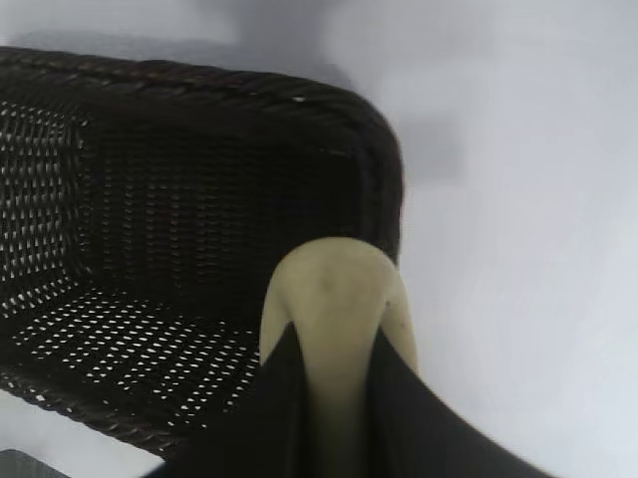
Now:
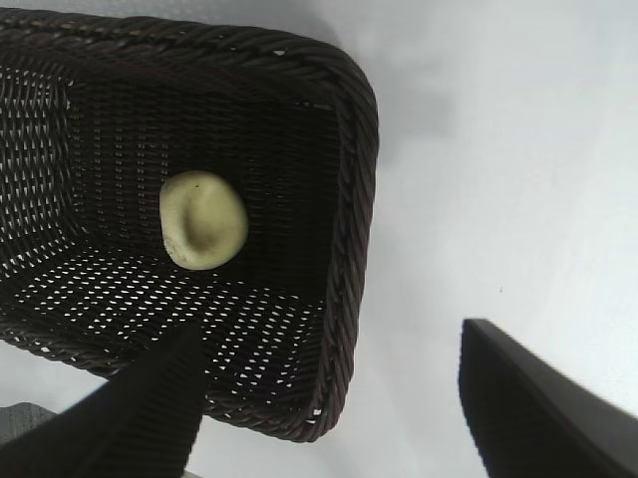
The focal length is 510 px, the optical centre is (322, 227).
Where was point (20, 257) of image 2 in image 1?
[20, 297]
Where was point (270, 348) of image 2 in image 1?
hidden
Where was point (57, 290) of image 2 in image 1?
[56, 333]
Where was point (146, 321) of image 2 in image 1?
[148, 371]
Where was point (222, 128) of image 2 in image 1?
[235, 171]
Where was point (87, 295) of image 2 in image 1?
[87, 340]
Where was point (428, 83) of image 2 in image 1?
[448, 131]
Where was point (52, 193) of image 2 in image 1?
[58, 232]
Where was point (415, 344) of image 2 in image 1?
hidden
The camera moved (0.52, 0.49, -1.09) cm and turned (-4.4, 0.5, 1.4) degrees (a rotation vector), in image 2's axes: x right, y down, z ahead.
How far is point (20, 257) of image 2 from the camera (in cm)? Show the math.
Same point in image 1: (20, 297)
Lens distortion: small
Corrected for the turn = (20, 297) rotated by (4.4, -0.5, -1.4) degrees = (18, 265)
Disparity in y = 265 − 257 = 8 px, too small to triangulate
Estimated depth ≈ 36.5 cm
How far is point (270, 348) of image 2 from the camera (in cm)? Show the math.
Same point in image 1: hidden, so can't triangulate
Estimated depth ≈ 30.9 cm
